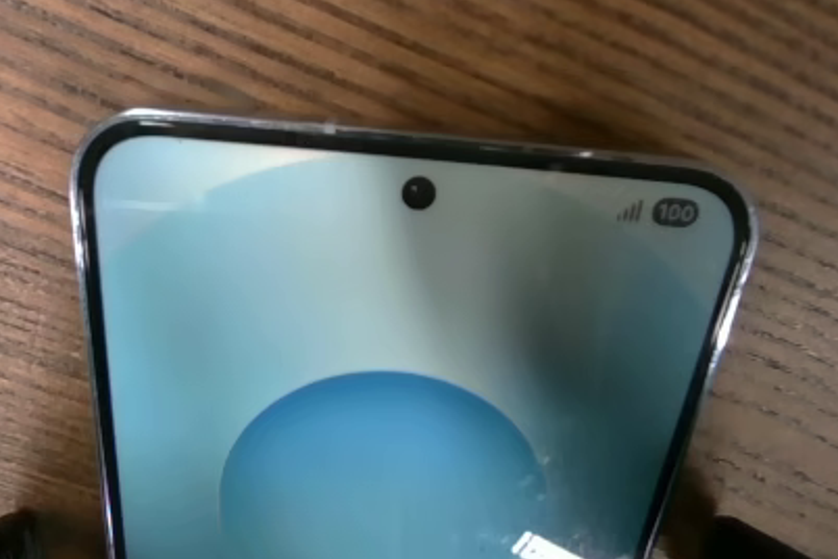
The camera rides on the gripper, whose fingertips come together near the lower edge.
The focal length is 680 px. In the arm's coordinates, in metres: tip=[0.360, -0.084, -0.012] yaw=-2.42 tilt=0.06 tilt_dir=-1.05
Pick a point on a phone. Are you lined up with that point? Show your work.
Phone: pixel (409, 316)
Spot straight below the gripper: (373, 549)
Offset right in the picture ≈ 0.004 m
Offset up in the picture ≈ 0.036 m
Picture right, in the arm's axes = (cos(yaw), sin(yaw)) = (cos(-2.42), sin(-2.42)) = (-0.751, -0.661)
Picture up, in the arm's axes = (-sin(yaw), cos(yaw)) = (0.661, -0.751)
Move = offset right × picture right + offset up × picture up = 0.004 × (-0.751, -0.661) + 0.036 × (0.661, -0.751) = (0.021, -0.030) m
Goal = tip + move = (0.360, -0.084) + (0.021, -0.030) = (0.381, -0.114) m
Length of the move = √(0.021² + (-0.030)²) = 0.037 m
Lined up (within 0.02 m)? 0.037 ≥ 0.02, so no
